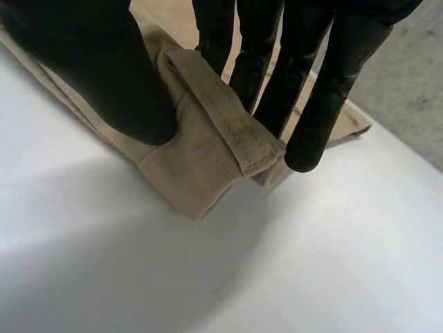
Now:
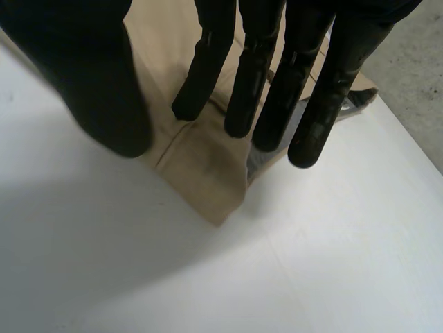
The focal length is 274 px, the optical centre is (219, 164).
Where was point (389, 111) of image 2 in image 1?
[383, 128]
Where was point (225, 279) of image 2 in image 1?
out of view
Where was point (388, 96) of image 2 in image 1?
[378, 113]
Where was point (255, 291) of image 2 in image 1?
out of view
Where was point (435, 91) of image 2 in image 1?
[424, 100]
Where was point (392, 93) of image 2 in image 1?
[381, 109]
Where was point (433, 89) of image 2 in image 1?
[421, 99]
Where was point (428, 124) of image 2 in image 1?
[426, 134]
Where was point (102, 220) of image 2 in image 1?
out of view
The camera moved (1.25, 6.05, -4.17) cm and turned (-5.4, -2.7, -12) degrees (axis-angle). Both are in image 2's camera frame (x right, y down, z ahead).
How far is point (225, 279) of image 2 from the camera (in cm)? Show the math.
Match in image 1: out of view, so can't triangulate
Depth ≈ 23.9 cm
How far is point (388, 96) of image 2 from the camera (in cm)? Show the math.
Match in image 1: (378, 113)
Lens distortion: small
Without the rotation = (378, 113) rotated by (5.4, 2.7, 12) degrees = (409, 122)
Shift in y = 122 - 96 = 26 px
Pixels from centre = 122 - 164 = -42 px
Depth = (focal length × move down - pixels from centre × move ahead) / shift = (274 × 6.05 - (-42) × (-4.17)) / 26 = (1657.7 - 175.14) / 26 = 1482.56 / 26 = 57.0 cm
